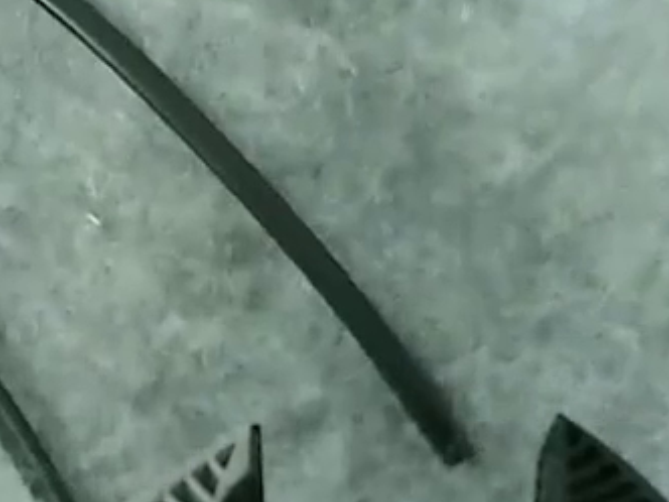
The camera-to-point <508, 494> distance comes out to 14 cm.
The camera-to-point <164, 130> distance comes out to 15 cm.
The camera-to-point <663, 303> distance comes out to 15 cm.
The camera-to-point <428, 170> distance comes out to 15 cm.
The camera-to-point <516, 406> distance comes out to 14 cm.
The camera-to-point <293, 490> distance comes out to 14 cm.
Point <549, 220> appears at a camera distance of 15 cm.
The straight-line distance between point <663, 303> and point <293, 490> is 7 cm.
